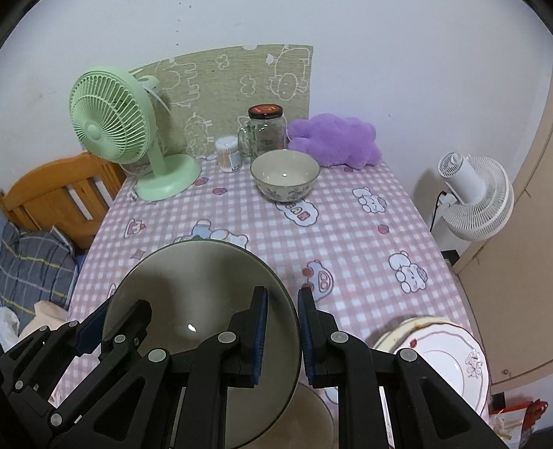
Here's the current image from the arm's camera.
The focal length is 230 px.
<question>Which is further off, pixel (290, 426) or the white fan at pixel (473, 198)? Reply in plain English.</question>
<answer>The white fan at pixel (473, 198) is more distant.</answer>
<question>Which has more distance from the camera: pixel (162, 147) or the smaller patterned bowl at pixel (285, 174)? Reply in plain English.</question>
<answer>Pixel (162, 147) is further away.</answer>
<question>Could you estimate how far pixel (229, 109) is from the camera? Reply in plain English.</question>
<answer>Looks like 486 mm.</answer>
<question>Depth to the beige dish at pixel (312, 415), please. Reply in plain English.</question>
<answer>Approximately 133 mm.</answer>
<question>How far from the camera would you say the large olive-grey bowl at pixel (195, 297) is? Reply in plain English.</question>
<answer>Approximately 143 mm.</answer>
